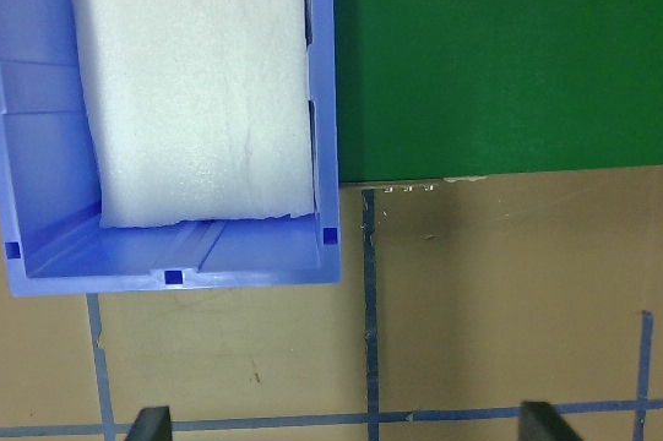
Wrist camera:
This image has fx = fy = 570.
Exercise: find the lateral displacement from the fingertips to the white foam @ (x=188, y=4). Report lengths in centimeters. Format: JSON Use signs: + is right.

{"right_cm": -9.2}

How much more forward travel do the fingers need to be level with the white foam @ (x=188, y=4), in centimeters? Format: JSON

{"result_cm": 27.0}

